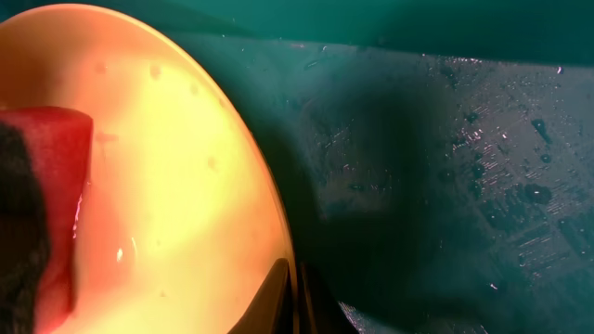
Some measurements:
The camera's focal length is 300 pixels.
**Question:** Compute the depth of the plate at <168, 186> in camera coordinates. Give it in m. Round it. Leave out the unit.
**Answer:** 0.11

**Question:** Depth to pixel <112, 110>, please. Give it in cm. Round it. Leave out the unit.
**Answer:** 12

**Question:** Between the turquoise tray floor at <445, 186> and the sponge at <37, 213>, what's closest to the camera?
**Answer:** turquoise tray floor

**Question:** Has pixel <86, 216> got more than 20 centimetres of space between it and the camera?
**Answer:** No

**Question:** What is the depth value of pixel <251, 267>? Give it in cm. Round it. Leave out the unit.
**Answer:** 10

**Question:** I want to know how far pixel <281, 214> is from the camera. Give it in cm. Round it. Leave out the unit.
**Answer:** 10

